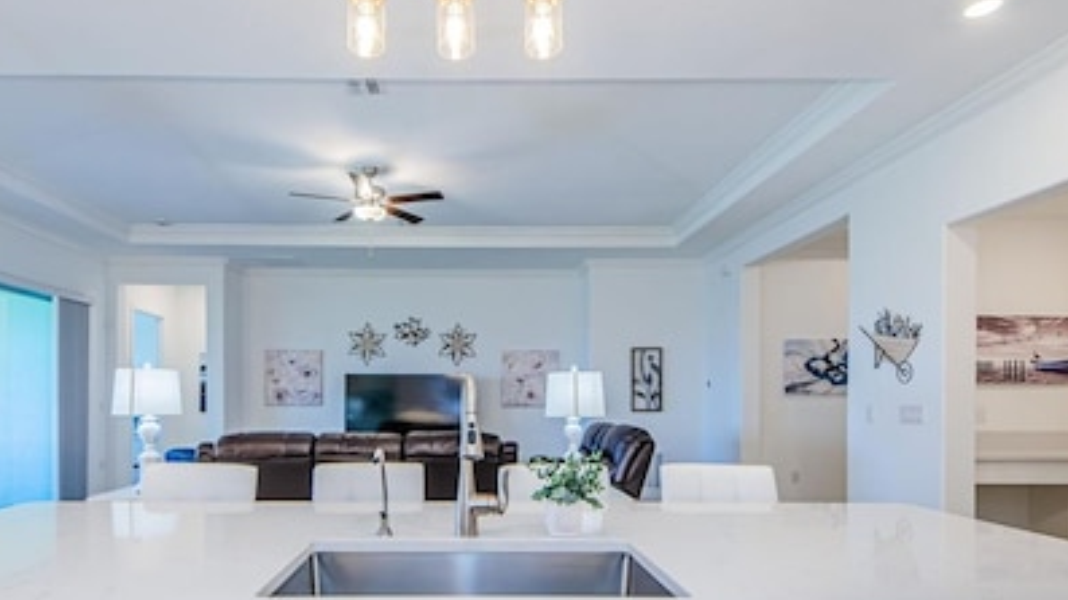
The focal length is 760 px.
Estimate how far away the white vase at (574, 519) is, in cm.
188.0
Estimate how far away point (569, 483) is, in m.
1.88
